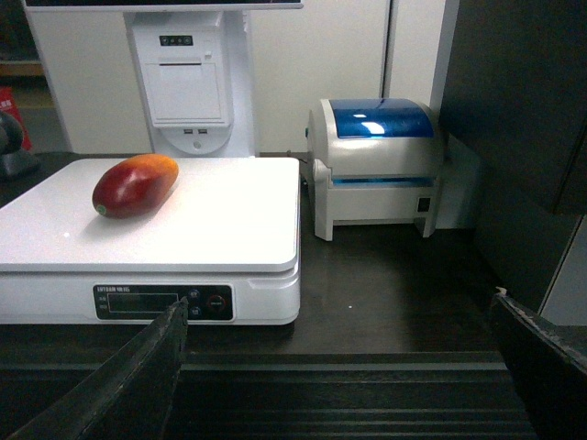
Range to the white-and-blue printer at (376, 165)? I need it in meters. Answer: approximately 0.48 meters
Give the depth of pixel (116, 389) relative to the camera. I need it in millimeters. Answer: approximately 70 millimeters
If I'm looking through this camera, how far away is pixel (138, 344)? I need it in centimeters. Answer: approximately 8 centimeters
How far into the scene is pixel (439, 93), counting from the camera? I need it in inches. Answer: approximately 19 inches
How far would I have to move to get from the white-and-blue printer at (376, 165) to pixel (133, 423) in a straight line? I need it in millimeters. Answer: approximately 442 millimeters
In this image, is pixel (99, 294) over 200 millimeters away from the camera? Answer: yes
